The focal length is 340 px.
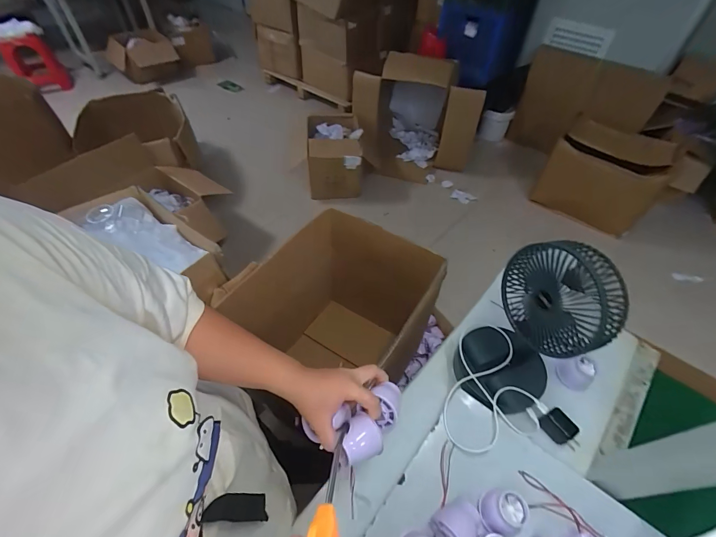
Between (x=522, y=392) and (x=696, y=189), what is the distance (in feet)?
7.419

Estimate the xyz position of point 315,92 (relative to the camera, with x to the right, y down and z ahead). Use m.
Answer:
(-0.296, -1.224, 2.382)

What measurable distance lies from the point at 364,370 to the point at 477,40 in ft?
8.569

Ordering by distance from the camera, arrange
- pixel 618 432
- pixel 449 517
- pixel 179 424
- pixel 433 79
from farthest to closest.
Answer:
pixel 433 79 → pixel 618 432 → pixel 449 517 → pixel 179 424

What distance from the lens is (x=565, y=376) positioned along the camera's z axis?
62.8cm

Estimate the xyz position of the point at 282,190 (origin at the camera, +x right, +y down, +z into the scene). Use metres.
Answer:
(-0.450, -0.464, 2.044)

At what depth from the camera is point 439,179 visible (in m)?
2.282

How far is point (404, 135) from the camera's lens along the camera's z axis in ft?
8.338

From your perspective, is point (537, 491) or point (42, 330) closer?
point (42, 330)

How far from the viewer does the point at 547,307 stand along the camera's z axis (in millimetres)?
487

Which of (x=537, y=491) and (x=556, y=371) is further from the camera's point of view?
(x=556, y=371)

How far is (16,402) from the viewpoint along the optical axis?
0.183 metres

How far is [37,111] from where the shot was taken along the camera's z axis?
1.431 metres

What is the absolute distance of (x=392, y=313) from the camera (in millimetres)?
1096

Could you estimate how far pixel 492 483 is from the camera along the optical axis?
0.520 meters

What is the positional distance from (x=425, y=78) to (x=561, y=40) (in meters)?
0.947

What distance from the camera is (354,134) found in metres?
1.922

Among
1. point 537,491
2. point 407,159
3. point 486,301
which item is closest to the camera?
point 537,491

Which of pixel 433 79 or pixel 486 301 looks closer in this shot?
pixel 486 301

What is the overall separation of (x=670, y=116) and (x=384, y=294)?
2.163m

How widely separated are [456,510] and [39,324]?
505mm

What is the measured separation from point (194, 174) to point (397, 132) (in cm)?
146.6

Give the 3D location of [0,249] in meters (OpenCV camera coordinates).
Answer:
(-0.208, -0.011, 0.199)
